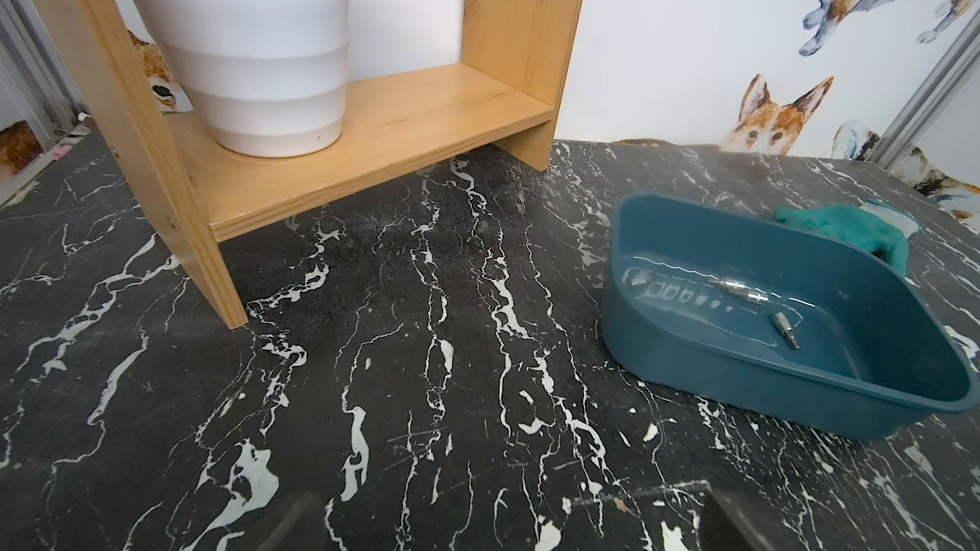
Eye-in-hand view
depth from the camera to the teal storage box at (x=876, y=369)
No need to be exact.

about 32 centimetres

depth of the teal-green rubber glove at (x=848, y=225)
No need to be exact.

about 48 centimetres

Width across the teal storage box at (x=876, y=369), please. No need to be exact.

about 24 centimetres

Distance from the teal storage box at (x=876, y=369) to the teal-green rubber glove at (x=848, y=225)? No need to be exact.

about 23 centimetres

